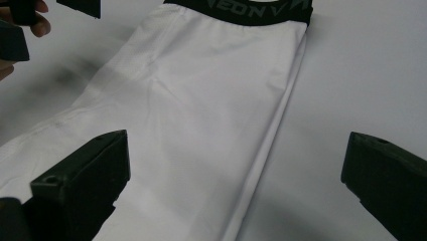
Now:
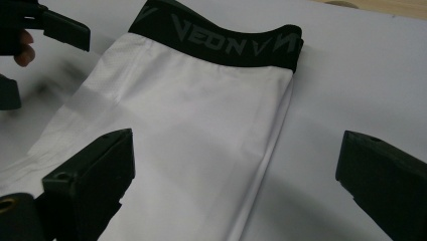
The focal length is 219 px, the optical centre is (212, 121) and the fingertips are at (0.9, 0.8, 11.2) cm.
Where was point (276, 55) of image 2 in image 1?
[292, 12]
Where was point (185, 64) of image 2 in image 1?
[214, 26]
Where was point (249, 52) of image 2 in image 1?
[269, 14]
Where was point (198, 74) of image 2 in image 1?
[225, 34]
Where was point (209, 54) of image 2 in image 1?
[235, 18]
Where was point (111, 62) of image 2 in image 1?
[149, 26]
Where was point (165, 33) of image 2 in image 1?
[197, 1]
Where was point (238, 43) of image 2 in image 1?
[258, 9]
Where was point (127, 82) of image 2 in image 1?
[163, 43]
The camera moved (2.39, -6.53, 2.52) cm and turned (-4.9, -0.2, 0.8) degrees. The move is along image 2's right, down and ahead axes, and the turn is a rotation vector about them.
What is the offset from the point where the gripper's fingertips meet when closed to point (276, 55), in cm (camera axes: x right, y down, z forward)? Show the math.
Match in image 1: (292, 12)
Lens distortion: small
Corrected for the turn = (292, 12) rotated by (4.9, 0.2, -0.8) degrees = (295, -14)
Parallax in y = -14 - 55 = -69 px
Pixels from centre = -14 - 121 = -135 px
Depth = (focal length × move down - pixels from centre × move ahead) / parallax = (219 × (-6.53) - (-135) × 2.52) / (-69) = (-1430.07 - (-340.2)) / (-69) = -1089.87 / (-69) = 15.8 cm
Right of the camera = (x - centre x) × depth / focal length = (276 - 212) × 15.8 / 219 = 4.6 cm
Down from the camera = (y - centre y) × depth / focal length = (55 - 121) × 15.8 / 219 = -4.8 cm
From the fingertips = (right, down, depth) - fingertips = (4.6, -4.8, 15.8) - (0.9, 0.8, 11.2) = (3.7, -5.6, 4.6) cm
Is that point where the fingertips would close? no
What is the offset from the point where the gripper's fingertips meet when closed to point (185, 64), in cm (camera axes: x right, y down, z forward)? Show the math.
Match in image 1: (214, 26)
Lens distortion: small
Corrected for the turn = (214, 26) rotated by (4.9, 0.2, -0.8) degrees = (213, 3)
Parallax in y = 3 - 64 = -61 px
Pixels from centre = 3 - 121 = -118 px
Depth = (focal length × move down - pixels from centre × move ahead) / parallax = (219 × (-6.53) - (-118) × 2.52) / (-61) = (-1430.07 - (-297.36)) / (-61) = -1132.71 / (-61) = 18.6 cm
Right of the camera = (x - centre x) × depth / focal length = (185 - 212) × 18.6 / 219 = -2.3 cm
Down from the camera = (y - centre y) × depth / focal length = (64 - 121) × 18.6 / 219 = -4.8 cm
From the fingertips = (right, down, depth) - fingertips = (-2.3, -4.8, 18.6) - (0.9, 0.8, 11.2) = (-3.2, -5.6, 7.4) cm
Is that point where the fingertips would close? no
